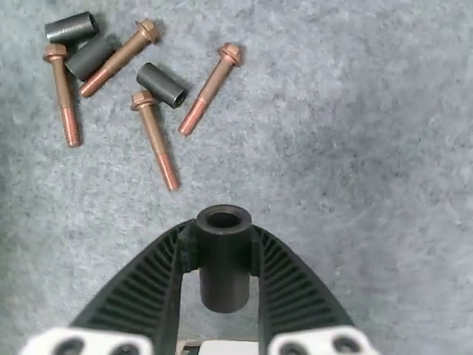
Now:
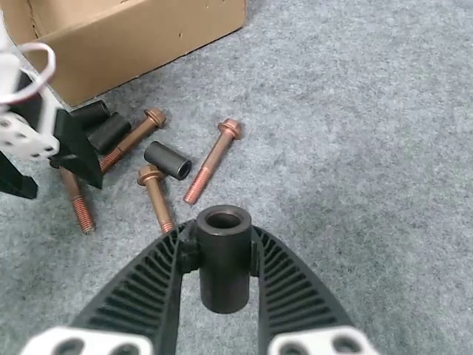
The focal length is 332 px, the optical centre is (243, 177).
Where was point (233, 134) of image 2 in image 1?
[233, 61]
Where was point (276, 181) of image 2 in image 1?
[273, 118]
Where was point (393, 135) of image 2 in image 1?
[400, 77]
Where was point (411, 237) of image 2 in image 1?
[391, 185]
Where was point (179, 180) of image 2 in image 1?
[174, 108]
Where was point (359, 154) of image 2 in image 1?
[361, 95]
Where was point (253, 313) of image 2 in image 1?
hidden
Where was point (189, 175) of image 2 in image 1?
[184, 102]
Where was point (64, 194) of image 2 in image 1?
[54, 112]
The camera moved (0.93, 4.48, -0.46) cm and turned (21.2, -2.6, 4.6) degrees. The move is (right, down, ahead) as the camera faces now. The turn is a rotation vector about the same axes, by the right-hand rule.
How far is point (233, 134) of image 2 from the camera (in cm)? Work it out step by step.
In image 1: (233, 61)
Lens distortion: small
Without the rotation = (233, 61) rotated by (-21.2, 2.6, -4.6) degrees = (244, 189)
Parallax in y = 189 - 134 = 55 px
Pixels from centre = 189 - 177 = 12 px
Depth = (focal length × move down - pixels from centre × move ahead) / parallax = (332 × 4.48 - 12 × (-0.46)) / 55 = (1487.36 - (-5.52)) / 55 = 1492.88 / 55 = 27.1 cm
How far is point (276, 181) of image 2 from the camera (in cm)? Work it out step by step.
In image 1: (273, 118)
Lens distortion: small
Without the rotation = (273, 118) rotated by (-21.2, 2.6, -4.6) degrees = (289, 239)
Parallax in y = 239 - 181 = 58 px
Pixels from centre = 239 - 177 = 62 px
Depth = (focal length × move down - pixels from centre × move ahead) / parallax = (332 × 4.48 - 62 × (-0.46)) / 58 = (1487.36 - (-28.52)) / 58 = 1515.88 / 58 = 26.1 cm
